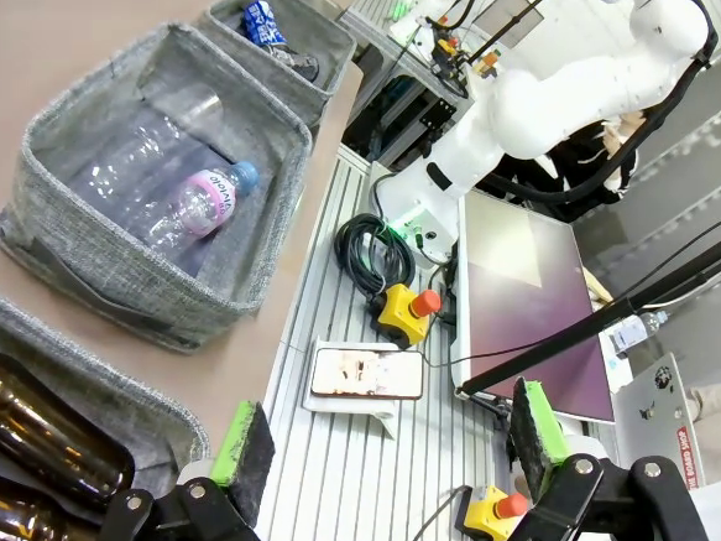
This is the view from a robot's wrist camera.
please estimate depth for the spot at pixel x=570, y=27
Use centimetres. 250.5 centimetres
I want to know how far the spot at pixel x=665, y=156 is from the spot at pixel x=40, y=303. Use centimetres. 335.4 centimetres
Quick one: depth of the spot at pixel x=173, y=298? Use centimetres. 29.9 centimetres
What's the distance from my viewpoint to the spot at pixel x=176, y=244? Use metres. 0.370 metres
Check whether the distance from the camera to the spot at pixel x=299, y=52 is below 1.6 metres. Yes
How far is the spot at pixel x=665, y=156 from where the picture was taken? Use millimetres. 2527 millimetres
